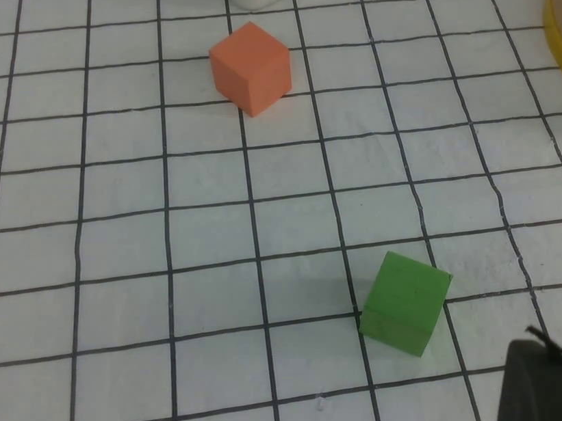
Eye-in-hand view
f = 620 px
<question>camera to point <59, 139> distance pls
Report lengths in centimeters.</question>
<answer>39.0 centimeters</answer>
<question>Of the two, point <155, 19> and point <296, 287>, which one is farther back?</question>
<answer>point <155, 19></answer>
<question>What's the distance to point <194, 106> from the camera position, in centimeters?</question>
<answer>40.2 centimeters</answer>
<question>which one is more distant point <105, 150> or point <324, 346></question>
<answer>point <105, 150></answer>
